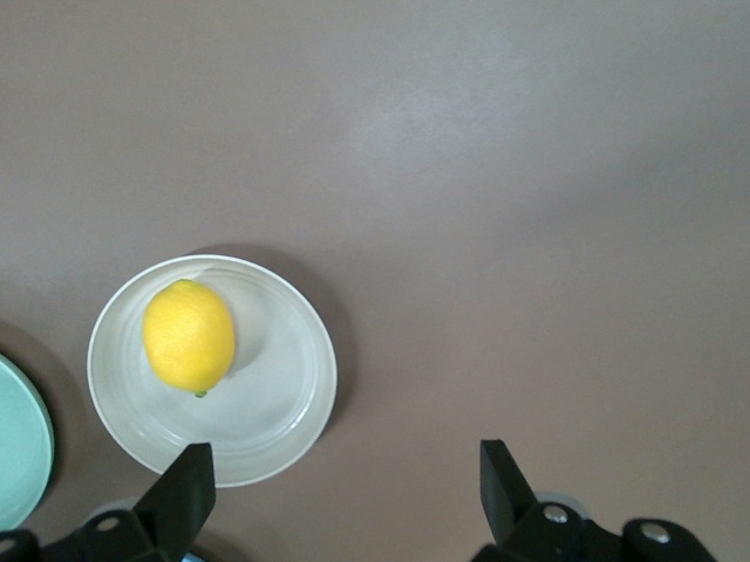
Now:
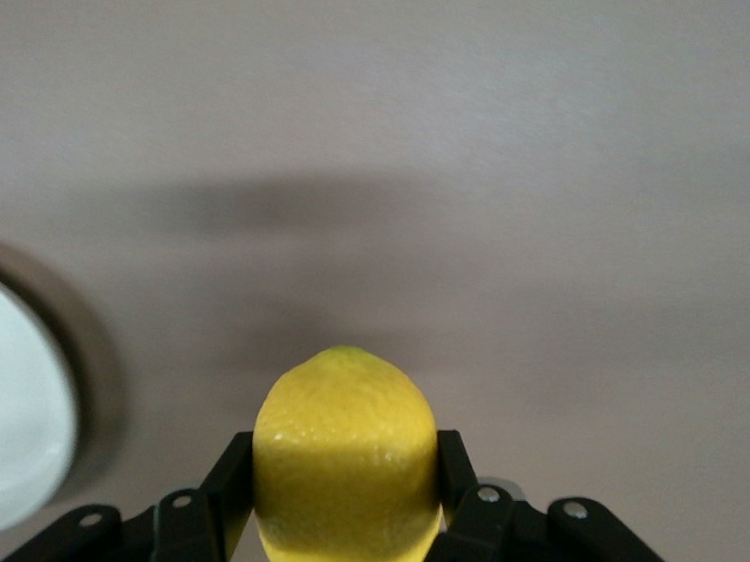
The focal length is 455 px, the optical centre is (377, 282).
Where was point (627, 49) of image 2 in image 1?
out of view
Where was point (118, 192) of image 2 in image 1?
[290, 165]
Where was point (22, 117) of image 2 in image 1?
[212, 142]
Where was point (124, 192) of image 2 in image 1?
[294, 163]
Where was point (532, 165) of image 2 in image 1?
[555, 23]
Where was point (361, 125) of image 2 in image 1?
[434, 48]
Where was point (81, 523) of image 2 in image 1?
on the gripper
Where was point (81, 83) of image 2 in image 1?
[243, 102]
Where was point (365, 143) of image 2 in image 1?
[441, 58]
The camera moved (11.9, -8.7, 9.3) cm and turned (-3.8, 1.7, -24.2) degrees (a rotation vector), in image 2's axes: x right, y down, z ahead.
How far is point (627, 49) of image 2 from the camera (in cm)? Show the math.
Match in image 1: out of view, so can't triangulate
Depth ≈ 23.4 cm
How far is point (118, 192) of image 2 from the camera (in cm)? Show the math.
Match in image 1: (290, 165)
Lens distortion: small
Without the rotation = (290, 165) rotated by (3.8, -1.7, 24.2) degrees = (338, 103)
Shift in x = 338 - 118 = 220 px
Pixels from centre = 338 - 377 = -39 px
Depth = (focal length * move right - pixels from centre * move ahead) / shift = (455 * 11.9 - (-39) * 9.3) / 220 = (5414.5 - (-362.7)) / 220 = 5777.2 / 220 = 26.3 cm
